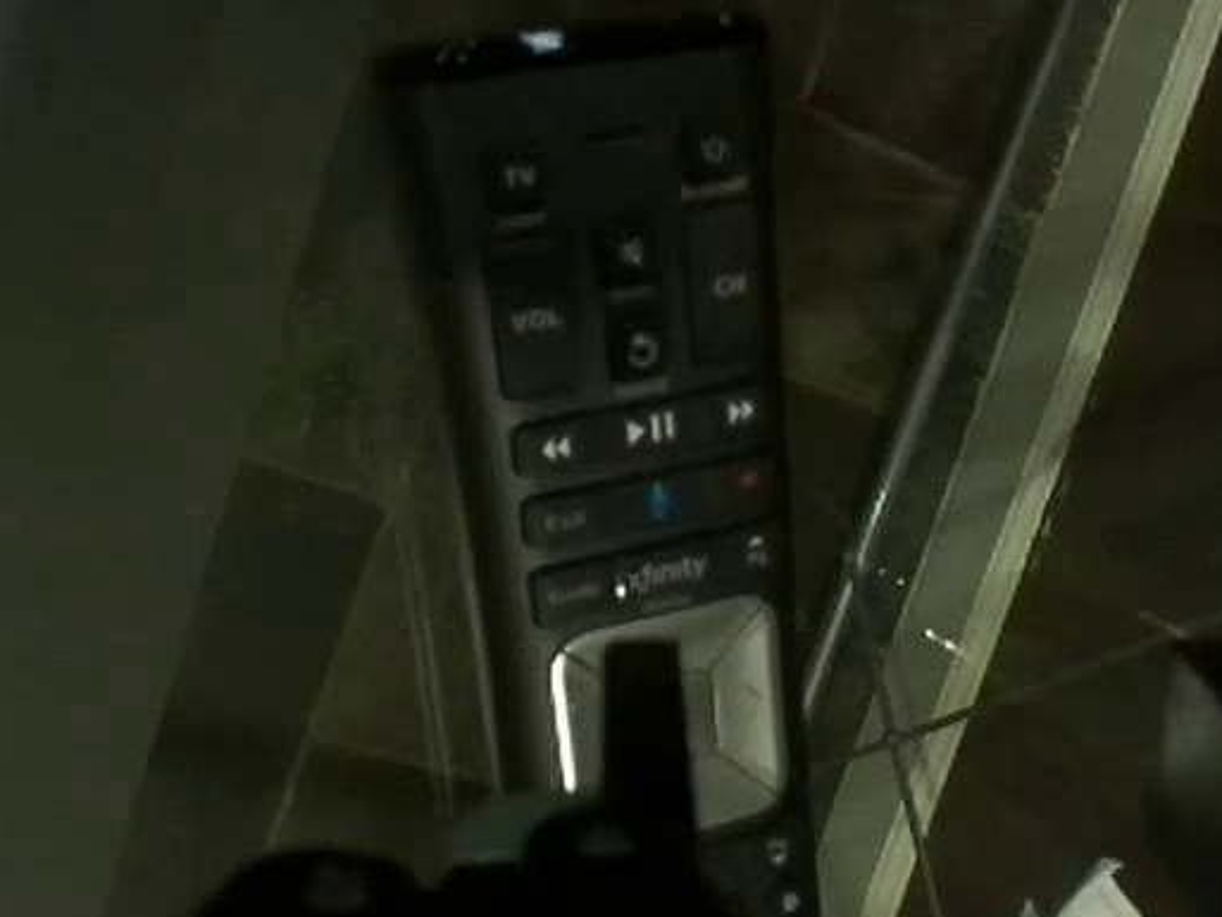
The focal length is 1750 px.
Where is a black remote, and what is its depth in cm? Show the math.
Position in the image: (589, 144)
Edges: (467, 505), (781, 486)
Span in the image = √((781 - 467)² + (505 - 486)²) = 315 px
Real span ≈ 4.3 cm
Distance from the camera = focal length × real span / span in the image = 1750 × 4.3 / 315 = 23.9 cm
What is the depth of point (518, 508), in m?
0.227
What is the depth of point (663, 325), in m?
0.226
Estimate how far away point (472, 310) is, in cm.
21.9
